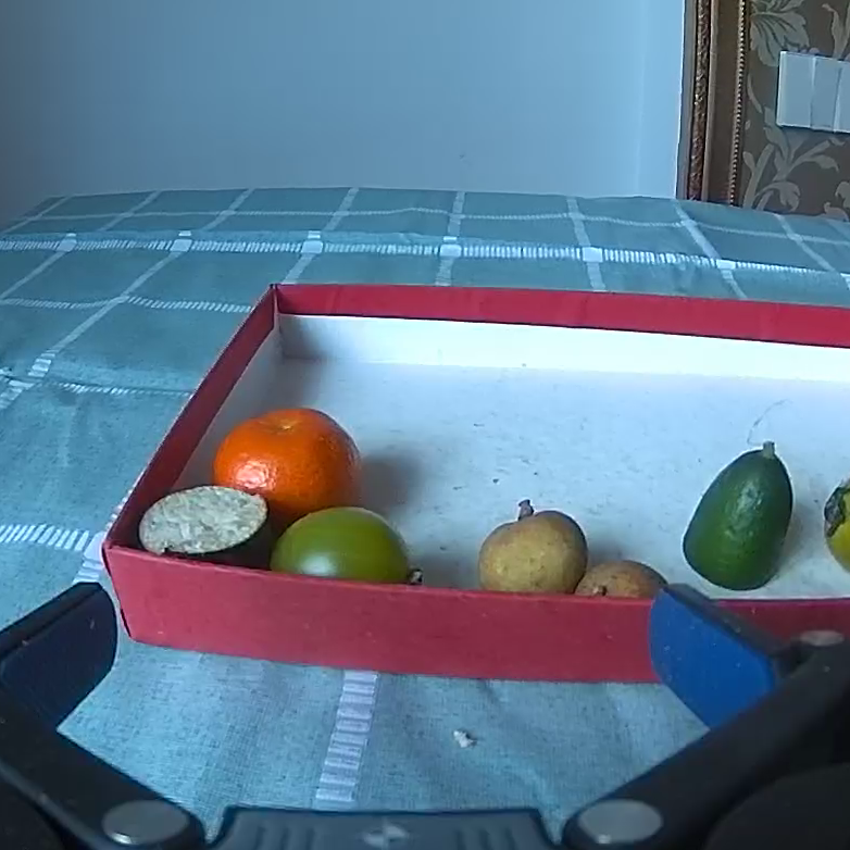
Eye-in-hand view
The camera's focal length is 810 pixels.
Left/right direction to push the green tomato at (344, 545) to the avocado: right.
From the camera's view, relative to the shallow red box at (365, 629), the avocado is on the right.
